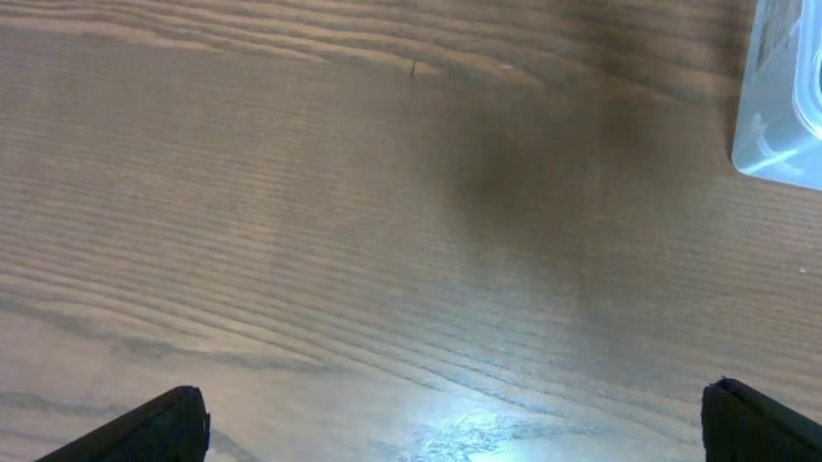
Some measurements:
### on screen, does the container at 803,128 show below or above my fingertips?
Above

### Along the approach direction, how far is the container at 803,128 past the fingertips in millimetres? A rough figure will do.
Approximately 96mm

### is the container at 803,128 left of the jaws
No

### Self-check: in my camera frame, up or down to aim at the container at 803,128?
Up

